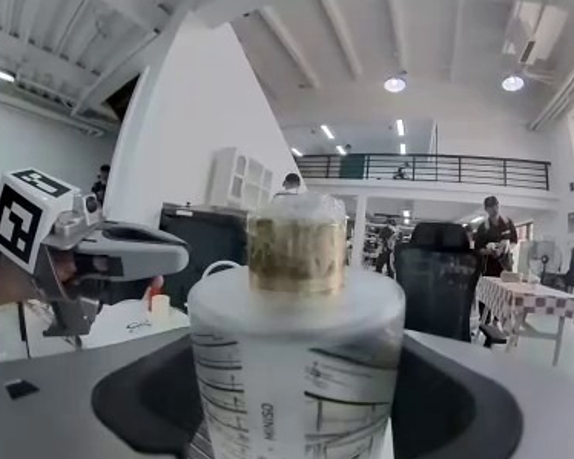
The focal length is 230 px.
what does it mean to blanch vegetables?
Boil briefly, then chill in ice water

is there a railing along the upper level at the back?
Yes, a dark railing runs along the upper level.

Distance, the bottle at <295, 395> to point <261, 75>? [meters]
7.77 meters

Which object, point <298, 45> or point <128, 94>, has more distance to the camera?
Point <298, 45>

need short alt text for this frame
Close-up wide-angle view of a bottle held in front of a gripper camera in a large white workshop space.

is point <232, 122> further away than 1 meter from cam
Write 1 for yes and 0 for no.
1

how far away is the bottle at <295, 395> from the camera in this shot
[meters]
0.06 meters

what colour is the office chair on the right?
The office chair is black.

